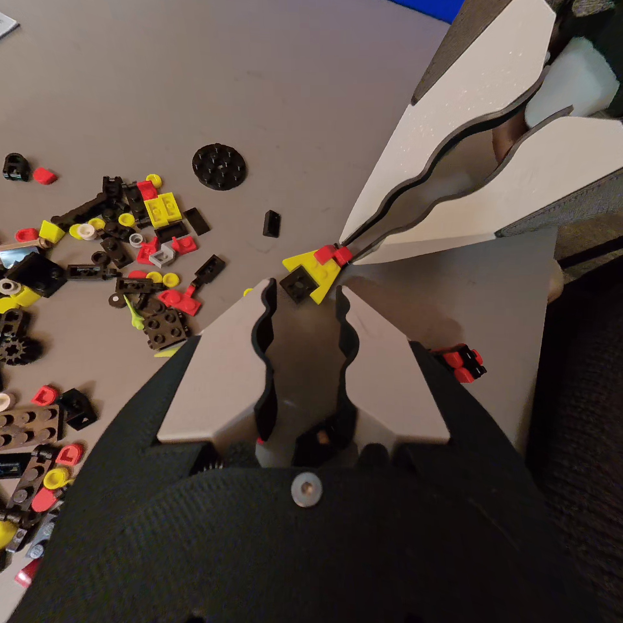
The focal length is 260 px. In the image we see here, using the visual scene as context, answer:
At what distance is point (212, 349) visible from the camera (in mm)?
89

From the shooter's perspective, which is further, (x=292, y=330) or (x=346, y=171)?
(x=346, y=171)

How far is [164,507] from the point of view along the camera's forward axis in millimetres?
47

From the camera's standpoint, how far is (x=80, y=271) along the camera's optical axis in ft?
0.442

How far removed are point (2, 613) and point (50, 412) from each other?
0.246 ft

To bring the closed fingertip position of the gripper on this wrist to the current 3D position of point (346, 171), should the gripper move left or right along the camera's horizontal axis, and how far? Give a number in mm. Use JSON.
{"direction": "right", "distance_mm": 25}

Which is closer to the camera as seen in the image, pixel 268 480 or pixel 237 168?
pixel 268 480

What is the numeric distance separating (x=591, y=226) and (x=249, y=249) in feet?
6.071

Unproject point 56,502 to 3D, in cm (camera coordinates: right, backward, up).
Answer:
(-11.0, -11.2, -8.2)

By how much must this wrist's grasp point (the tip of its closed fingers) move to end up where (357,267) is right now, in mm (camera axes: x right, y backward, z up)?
(30, -18, 14)

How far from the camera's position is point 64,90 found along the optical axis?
157mm

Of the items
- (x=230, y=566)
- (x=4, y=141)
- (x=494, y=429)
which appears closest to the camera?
(x=230, y=566)

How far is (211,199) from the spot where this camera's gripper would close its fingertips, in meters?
0.083

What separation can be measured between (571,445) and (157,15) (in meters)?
0.371

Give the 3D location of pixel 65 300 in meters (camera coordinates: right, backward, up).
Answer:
(-0.124, -0.132, 0.006)

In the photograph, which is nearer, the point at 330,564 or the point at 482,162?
the point at 330,564

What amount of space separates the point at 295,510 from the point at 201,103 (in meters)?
0.228

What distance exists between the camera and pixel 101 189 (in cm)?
14.9

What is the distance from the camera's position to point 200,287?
0.483 ft

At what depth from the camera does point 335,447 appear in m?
0.135

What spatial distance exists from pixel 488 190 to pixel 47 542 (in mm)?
226

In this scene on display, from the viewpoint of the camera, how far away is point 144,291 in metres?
0.135

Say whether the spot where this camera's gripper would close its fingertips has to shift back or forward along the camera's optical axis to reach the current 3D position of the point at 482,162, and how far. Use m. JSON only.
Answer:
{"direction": "forward", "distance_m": 0.064}

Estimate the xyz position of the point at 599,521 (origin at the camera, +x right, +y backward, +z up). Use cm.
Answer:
(12.9, -11.7, -9.4)

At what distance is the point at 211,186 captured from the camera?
0.527 ft

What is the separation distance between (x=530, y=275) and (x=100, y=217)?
28.9cm

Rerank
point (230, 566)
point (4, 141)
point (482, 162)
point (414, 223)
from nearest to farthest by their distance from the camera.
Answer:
point (230, 566)
point (414, 223)
point (4, 141)
point (482, 162)
